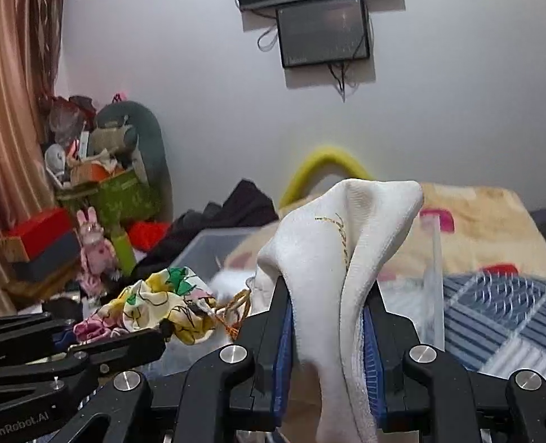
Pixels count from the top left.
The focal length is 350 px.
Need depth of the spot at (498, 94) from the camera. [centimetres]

Approximately 124 centimetres

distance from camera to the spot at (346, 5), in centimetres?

Approximately 124 centimetres

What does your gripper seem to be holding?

A white piece of cloth

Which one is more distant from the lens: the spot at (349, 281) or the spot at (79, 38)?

The spot at (79, 38)

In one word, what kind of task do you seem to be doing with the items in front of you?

Tidying

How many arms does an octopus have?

An octopus has eight arms.

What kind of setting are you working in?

A cluttered indoor room

